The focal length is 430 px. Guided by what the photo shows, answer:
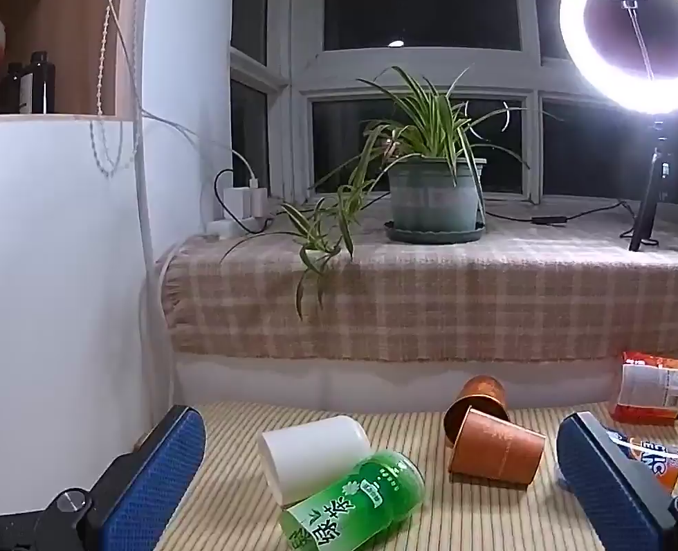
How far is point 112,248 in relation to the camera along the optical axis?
1.569ft

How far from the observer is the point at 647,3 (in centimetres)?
41.7

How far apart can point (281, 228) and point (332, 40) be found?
741mm

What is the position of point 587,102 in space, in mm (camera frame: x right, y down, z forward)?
(739, -540, 1060)

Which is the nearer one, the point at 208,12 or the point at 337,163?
the point at 208,12

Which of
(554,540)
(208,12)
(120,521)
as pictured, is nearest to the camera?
(120,521)

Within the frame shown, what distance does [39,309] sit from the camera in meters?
0.35

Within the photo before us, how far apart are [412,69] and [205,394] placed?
101.0cm

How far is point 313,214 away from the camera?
49.4 cm

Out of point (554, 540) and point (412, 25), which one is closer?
point (554, 540)

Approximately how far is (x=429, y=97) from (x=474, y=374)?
0.38 meters

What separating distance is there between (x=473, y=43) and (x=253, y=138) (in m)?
0.69

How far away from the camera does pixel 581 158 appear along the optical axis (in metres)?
1.11

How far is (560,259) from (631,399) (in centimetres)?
19.5

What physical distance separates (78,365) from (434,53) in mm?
1150

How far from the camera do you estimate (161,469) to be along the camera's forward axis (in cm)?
8.5

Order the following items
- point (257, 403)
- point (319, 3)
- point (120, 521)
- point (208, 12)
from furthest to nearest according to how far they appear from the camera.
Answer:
point (319, 3) > point (208, 12) > point (257, 403) > point (120, 521)

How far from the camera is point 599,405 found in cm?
47.3

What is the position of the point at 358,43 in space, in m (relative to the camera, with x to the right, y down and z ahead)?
(0.044, -0.694, 1.139)

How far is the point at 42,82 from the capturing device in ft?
1.45

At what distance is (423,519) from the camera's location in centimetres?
33.8

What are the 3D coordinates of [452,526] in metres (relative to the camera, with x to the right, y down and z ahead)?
(0.098, 0.225, 0.325)
